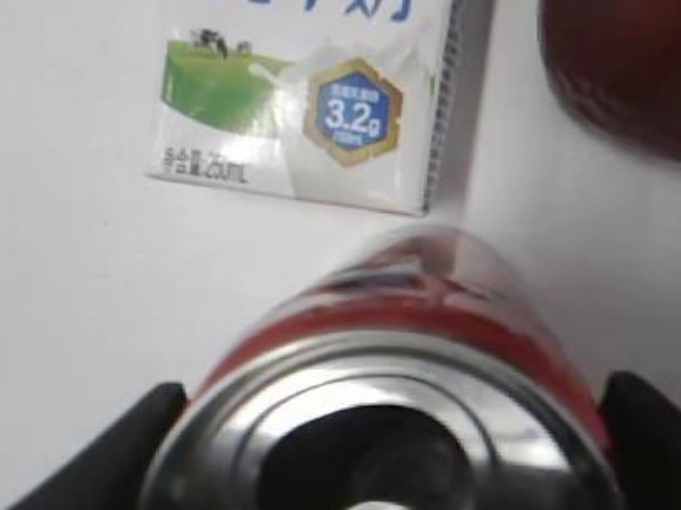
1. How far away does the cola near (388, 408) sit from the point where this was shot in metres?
0.086 metres
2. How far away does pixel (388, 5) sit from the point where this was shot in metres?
0.174 metres
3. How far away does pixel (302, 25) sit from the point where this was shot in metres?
0.176 metres
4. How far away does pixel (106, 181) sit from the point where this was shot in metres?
0.228 metres
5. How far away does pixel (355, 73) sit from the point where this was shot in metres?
0.174 metres
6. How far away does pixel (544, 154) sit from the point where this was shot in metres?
0.209 metres
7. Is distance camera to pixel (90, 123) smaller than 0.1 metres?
no
